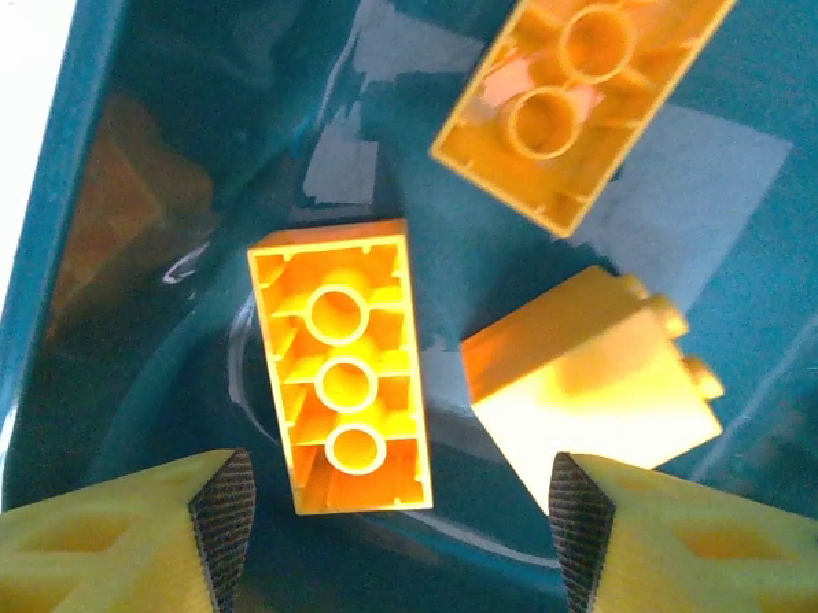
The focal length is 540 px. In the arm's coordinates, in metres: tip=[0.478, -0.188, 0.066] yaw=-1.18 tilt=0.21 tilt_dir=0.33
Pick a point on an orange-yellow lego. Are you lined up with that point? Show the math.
Orange-yellow lego: at (605, 30)
Where the gripper would land: (400, 410)
Error right in the picture ≈ 0.037 m
Error up in the picture ≈ 0.076 m
Picture right, in the arm's axes = (cos(yaw), sin(yaw)) = (cos(-1.18), sin(-1.18)) = (0.381, -0.925)
Picture up, in the arm's axes = (-sin(yaw), cos(yaw)) = (0.925, 0.381)
Move = error right × picture right + error up × picture up = 0.037 × (0.381, -0.925) + 0.076 × (0.925, 0.381) = (0.084, -0.005) m
Goal = tip + move = (0.478, -0.188) + (0.084, -0.005) = (0.562, -0.193) m
Distance to move = √(0.084² + (-0.005)²) = 0.084 m
Lined up (within 0.02 m)? 0.084 ≥ 0.02, so no
